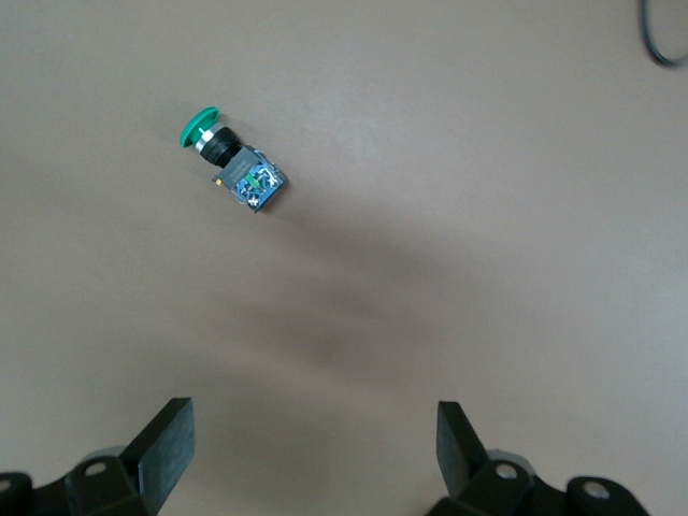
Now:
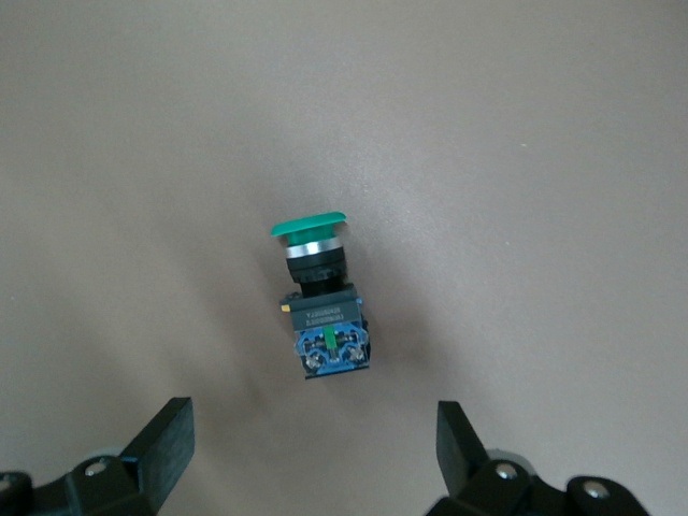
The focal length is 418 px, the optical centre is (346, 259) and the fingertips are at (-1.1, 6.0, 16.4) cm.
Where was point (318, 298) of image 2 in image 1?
[230, 162]
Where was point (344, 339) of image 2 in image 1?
[260, 176]
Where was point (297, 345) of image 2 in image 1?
[238, 198]
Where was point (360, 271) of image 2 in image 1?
[254, 138]
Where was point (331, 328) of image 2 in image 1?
[249, 175]
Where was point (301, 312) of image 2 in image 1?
[227, 177]
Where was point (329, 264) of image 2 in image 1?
[223, 139]
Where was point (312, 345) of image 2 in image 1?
[246, 192]
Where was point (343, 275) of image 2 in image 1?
[237, 142]
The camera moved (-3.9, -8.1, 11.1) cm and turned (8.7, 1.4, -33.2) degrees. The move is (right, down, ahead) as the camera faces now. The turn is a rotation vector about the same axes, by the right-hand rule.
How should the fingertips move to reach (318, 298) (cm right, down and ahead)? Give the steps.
Match in image 1: (230, 162)
Lens distortion: small
Corrected for the turn = (230, 162) rotated by (-8.7, -1.4, 33.2) degrees = (276, 175)
Disparity in y = 175 - 298 = -123 px
Pixels from centre = 175 - 259 = -84 px
Depth = (focal length · move down - pixels from centre · move ahead) / disparity = (418 · (-8.1) - (-84) · 11.1) / (-123) = (-3385.8 - (-932.4)) / (-123) = -2453.4 / (-123) = 19.9 cm
Right of the camera = (x - centre x) · depth / focal length = (318 - 346) · 19.9 / 418 = -1.3 cm
Down from the camera = (y - centre y) · depth / focal length = (298 - 259) · 19.9 / 418 = 1.9 cm
From the fingertips = (right, down, depth) - fingertips = (-1.3, 1.9, 19.9) - (-1.1, 6.0, 16.4) = (-0.2, -4.1, 3.5) cm
Between the fingers? no
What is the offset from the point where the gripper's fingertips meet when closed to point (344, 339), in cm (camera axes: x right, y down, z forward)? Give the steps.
Match in image 1: (260, 176)
Lens distortion: small
Corrected for the turn = (260, 176) rotated by (-8.7, -1.4, 33.2) degrees = (293, 202)
Disparity in y = 202 - 339 = -137 px
Pixels from centre = 202 - 259 = -57 px
Depth = (focal length · move down - pixels from centre · move ahead) / disparity = (418 · (-8.1) - (-57) · 11.1) / (-137) = (-3385.8 - (-632.7)) / (-137) = -2753.1 / (-137) = 20.1 cm
Right of the camera = (x - centre x) · depth / focal length = (344 - 346) · 20.1 / 418 = -0.1 cm
Down from the camera = (y - centre y) · depth / focal length = (339 - 259) · 20.1 / 418 = 3.8 cm
From the fingertips = (right, down, depth) - fingertips = (-0.1, 3.8, 20.1) - (-1.1, 6.0, 16.4) = (1.0, -2.2, 3.7) cm
Between the fingers? no
